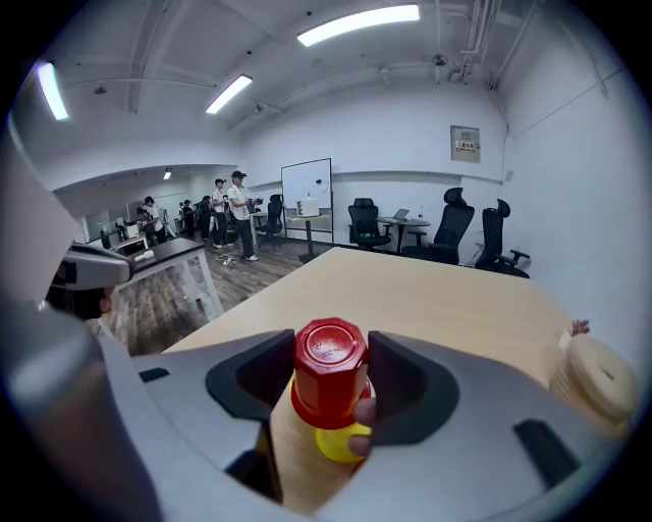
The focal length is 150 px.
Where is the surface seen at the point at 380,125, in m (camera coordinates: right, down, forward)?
(0.784, -2.104, 1.965)

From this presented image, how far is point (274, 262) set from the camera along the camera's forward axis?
253.8cm

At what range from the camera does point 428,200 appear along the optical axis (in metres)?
2.112

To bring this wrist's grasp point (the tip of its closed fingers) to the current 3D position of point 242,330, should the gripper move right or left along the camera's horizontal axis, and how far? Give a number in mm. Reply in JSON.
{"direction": "left", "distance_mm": 176}

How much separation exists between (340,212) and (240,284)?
213.1cm

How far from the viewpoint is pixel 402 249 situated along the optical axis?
5.540 feet

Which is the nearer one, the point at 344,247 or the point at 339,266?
the point at 339,266

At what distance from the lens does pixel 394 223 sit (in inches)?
72.80

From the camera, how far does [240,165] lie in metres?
3.713

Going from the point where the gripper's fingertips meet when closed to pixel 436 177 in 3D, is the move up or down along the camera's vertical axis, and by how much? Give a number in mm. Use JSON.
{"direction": "up", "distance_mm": 1260}

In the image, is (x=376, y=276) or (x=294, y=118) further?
(x=294, y=118)

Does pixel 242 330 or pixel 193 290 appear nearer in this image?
pixel 242 330

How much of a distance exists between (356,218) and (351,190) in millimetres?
603

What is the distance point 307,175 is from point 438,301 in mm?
2964

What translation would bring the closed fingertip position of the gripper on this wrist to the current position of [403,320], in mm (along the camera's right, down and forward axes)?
(163, 85, 193)

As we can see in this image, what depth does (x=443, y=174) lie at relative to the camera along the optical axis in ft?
6.108

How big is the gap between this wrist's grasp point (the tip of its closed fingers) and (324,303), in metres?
0.268

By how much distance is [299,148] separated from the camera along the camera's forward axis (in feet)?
9.005

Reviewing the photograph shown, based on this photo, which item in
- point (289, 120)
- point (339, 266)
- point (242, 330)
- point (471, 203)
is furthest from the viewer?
point (289, 120)

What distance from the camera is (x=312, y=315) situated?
325 mm

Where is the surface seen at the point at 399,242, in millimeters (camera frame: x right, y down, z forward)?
(1017, -216, 2174)

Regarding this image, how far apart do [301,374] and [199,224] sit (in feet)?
17.766

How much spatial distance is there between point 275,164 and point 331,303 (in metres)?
3.800

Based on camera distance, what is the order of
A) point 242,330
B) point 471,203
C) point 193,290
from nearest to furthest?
point 242,330, point 193,290, point 471,203

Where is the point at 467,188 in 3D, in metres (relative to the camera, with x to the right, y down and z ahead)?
(2.011, -1.019, 1.724)

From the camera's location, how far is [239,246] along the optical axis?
350.2cm

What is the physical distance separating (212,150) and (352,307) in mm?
4836
